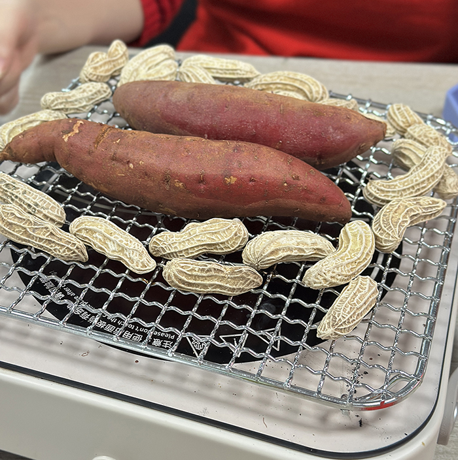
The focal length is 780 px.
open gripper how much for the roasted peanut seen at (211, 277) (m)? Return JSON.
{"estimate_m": 0.014}

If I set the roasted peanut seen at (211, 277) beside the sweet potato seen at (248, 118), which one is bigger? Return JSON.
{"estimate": "sweet potato"}

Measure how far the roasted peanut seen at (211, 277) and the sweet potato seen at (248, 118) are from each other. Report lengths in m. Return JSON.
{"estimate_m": 0.096}

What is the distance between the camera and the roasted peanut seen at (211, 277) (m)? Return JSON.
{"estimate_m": 0.355}

